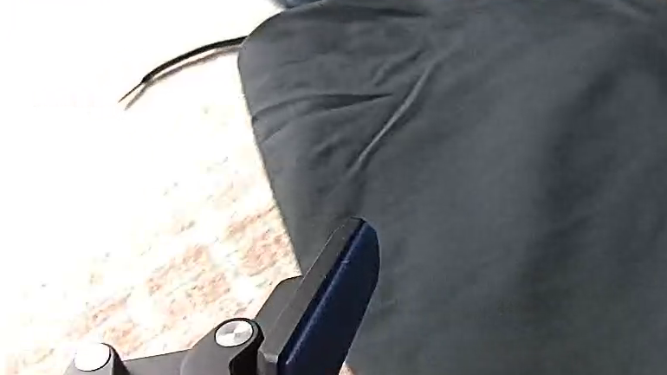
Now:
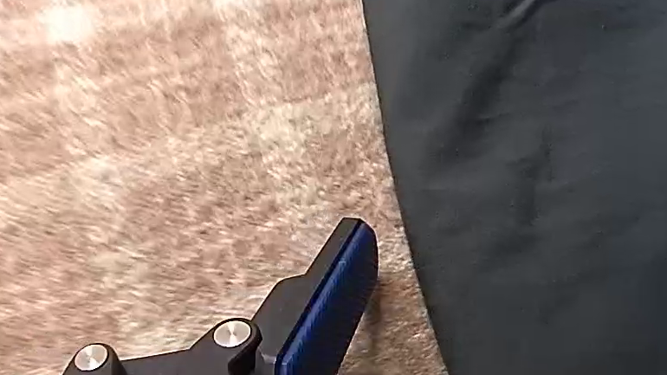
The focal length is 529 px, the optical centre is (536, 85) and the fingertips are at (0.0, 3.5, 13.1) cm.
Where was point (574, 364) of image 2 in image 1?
out of view
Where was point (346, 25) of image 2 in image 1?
[279, 218]
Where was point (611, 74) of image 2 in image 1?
[443, 174]
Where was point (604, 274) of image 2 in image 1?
[451, 321]
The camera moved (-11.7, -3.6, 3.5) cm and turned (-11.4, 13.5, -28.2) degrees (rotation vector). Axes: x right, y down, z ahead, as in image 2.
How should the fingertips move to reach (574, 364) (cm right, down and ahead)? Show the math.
Same point in image 1: out of view, so can't triangulate
Depth ≈ 12.8 cm
Right of the camera ≈ 1.0 cm
Down from the camera ≈ 7.5 cm
From the fingertips = (right, down, depth) - fingertips = (1.0, 7.5, 12.8) - (0.0, 3.5, 13.1) = (1.0, 4.0, -0.3) cm
Would the fingertips close on that exact spot? no
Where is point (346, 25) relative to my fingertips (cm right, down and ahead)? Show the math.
Same point in image 1: (279, 218)
Lens distortion: too large to triangulate
Depth ≈ 15.6 cm
Right of the camera ≈ -5.9 cm
Down from the camera ≈ -1.9 cm
From the fingertips = (right, down, depth) - fingertips = (-5.9, -1.9, 15.6) - (0.0, 3.5, 13.1) = (-5.9, -5.4, 2.5) cm
Would the fingertips close on that exact spot? no
